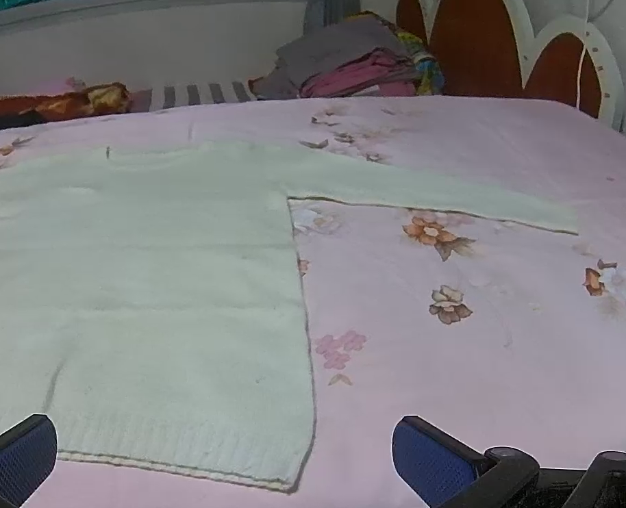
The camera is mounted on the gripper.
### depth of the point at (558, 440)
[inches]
Its depth is about 12.8 inches.

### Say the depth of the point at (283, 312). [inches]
16.8 inches, roughly.

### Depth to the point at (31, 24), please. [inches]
About 75.5 inches.

